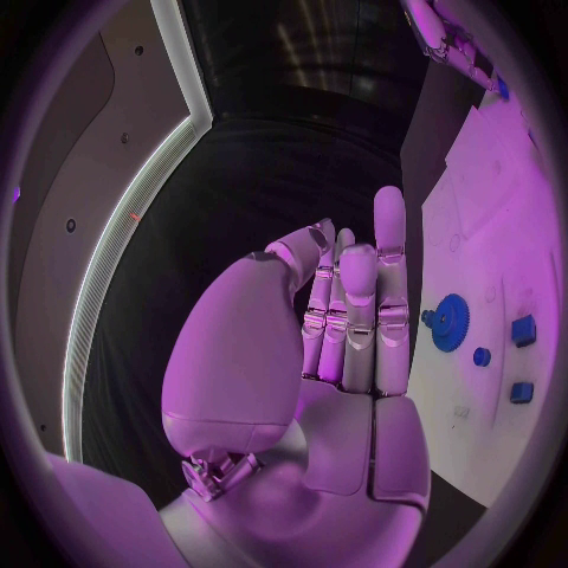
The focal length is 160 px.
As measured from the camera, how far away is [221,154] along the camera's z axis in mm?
867

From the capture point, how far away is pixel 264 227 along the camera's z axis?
63.2 cm

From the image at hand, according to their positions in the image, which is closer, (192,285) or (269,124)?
(192,285)

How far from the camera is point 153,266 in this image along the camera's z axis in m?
0.69

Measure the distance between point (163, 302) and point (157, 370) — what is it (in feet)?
0.84

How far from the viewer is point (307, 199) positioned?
64.3cm

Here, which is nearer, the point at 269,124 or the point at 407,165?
the point at 407,165

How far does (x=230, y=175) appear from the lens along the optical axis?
2.544ft

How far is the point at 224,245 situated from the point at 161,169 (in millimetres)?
954

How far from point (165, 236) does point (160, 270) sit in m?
0.18

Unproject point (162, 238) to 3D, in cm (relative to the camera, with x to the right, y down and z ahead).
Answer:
(-70.4, -21.0, 74.1)

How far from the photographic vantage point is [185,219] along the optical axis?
0.74 metres

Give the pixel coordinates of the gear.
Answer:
(450, 321)

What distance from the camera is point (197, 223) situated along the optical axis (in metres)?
0.71

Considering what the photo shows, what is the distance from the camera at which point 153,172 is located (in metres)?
0.85

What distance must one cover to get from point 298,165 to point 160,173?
107.9 cm

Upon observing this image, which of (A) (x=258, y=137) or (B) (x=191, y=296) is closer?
(B) (x=191, y=296)

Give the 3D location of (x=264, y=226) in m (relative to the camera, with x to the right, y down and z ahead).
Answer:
(-0.088, -0.189, 0.634)
